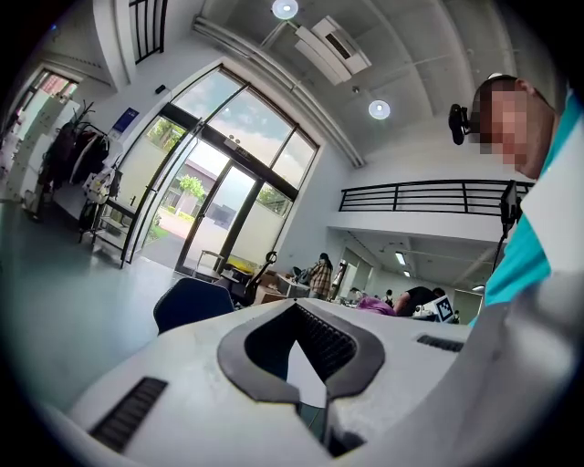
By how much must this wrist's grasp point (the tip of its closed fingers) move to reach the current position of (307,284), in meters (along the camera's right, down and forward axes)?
(0.276, 1.028, 2.559)

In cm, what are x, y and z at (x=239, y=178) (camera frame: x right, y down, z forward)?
(-112.3, -108.6, 264.6)

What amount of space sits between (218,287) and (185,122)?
10.058ft

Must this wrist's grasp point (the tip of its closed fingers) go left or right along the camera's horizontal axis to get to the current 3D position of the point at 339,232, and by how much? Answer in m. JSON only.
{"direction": "right", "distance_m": 1.407}

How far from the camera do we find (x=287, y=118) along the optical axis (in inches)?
122.05

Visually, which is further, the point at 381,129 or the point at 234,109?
the point at 381,129

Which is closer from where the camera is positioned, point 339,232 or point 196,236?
point 196,236

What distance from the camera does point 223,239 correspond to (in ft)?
8.391

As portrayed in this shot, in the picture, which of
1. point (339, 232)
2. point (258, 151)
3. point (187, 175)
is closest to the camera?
point (187, 175)

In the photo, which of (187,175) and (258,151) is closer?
(187,175)

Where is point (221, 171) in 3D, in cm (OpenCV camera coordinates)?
(-143.9, -116.9, 243.3)

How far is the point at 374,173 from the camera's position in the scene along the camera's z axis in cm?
345.1

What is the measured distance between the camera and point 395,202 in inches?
105.96

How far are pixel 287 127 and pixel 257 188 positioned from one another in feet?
6.560

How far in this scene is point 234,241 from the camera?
2638 millimetres

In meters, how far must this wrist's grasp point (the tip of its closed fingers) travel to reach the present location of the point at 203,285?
0.797

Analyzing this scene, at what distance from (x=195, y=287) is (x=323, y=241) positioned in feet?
11.121

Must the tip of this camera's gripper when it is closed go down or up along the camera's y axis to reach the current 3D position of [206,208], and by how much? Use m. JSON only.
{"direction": "up", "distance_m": 0.468}

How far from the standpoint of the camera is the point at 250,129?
2.657 meters

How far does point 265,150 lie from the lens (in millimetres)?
2935

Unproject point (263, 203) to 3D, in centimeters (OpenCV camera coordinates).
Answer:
(-68.3, -60.1, 300.5)

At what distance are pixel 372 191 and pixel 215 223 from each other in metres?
3.796

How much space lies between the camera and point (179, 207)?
2.065 metres

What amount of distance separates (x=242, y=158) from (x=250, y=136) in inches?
25.71

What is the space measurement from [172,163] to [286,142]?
264.0 centimetres

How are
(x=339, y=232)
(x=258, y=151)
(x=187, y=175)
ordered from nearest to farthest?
1. (x=187, y=175)
2. (x=258, y=151)
3. (x=339, y=232)

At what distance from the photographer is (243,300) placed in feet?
5.118
